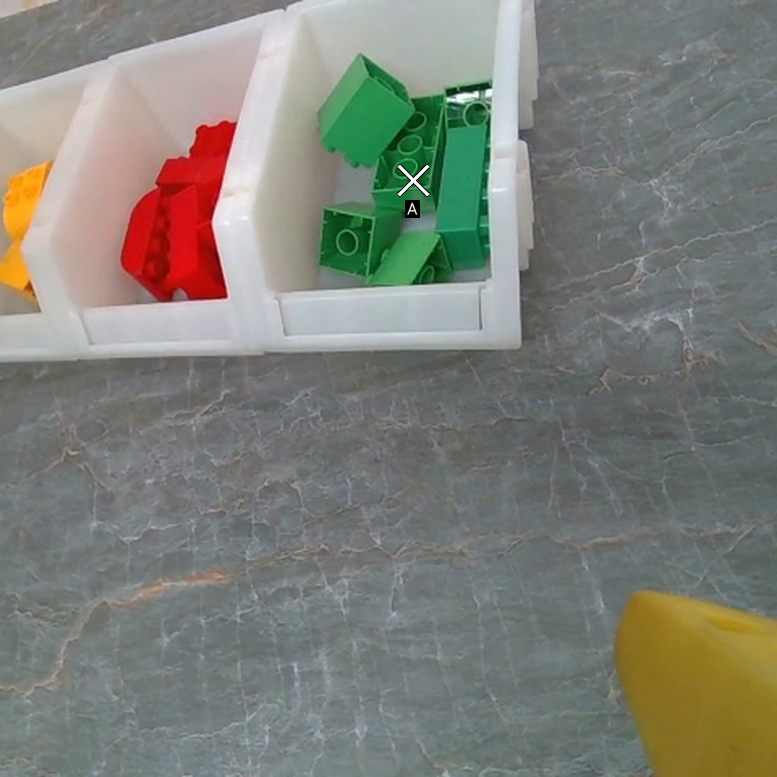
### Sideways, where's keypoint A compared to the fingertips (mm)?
Right by 58mm

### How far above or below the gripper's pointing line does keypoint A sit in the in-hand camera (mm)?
Up by 25mm

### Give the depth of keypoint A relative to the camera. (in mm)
320mm

